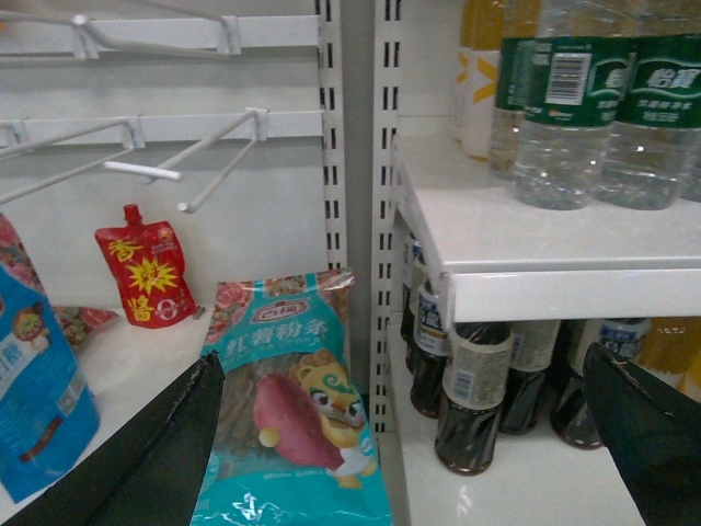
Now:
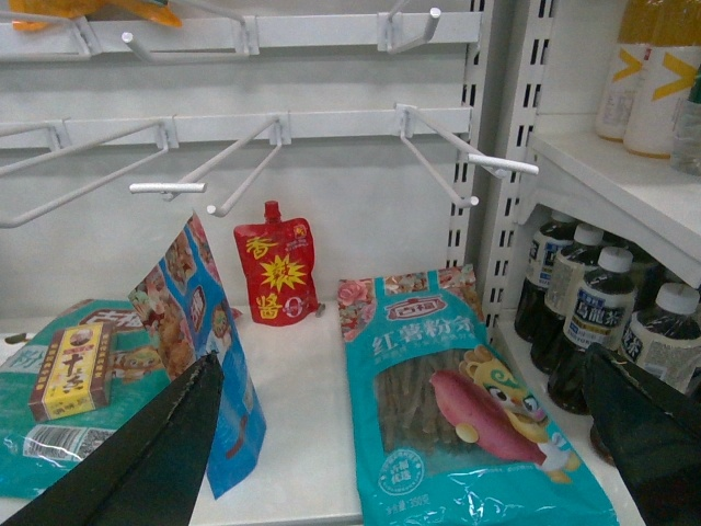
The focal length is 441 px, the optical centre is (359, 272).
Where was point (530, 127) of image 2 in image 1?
[393, 130]
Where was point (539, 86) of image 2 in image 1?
[396, 88]
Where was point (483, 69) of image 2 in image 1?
[339, 72]
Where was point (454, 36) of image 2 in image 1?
[291, 40]
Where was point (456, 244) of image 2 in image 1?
[336, 247]
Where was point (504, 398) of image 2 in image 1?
[325, 402]
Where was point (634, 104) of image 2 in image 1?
[465, 107]
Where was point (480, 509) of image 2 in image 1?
[258, 513]
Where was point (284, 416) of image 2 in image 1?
[120, 419]
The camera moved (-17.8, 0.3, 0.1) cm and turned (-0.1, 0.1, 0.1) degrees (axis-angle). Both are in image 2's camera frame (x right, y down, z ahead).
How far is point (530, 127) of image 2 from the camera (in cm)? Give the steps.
In image 1: (393, 130)
Lens distortion: small
With the camera's turn undone = (393, 130) rotated by (0.1, -0.1, -0.1) degrees = (392, 129)
Parallax in x = 392 - 530 = -138 px
Pixels from centre = 392 - 359 = 33 px
Depth = (focal length * move right - pixels from centre * move ahead) / parallax = (441 * (-17.8) - 33 * 0.1) / (-138) = (-7849.8 - 3.3) / (-138) = -7853.1 / (-138) = 56.9 cm
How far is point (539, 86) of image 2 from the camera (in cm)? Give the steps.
In image 1: (396, 88)
Lens distortion: small
With the camera's turn undone = (396, 88) rotated by (0.1, -0.1, -0.1) degrees = (395, 87)
Parallax in x = 395 - 539 = -144 px
Pixels from centre = 395 - 359 = 36 px
Depth = (focal length * move right - pixels from centre * move ahead) / parallax = (441 * (-17.8) - 36 * 0.1) / (-144) = (-7849.8 - 3.6) / (-144) = -7853.4 / (-144) = 54.5 cm
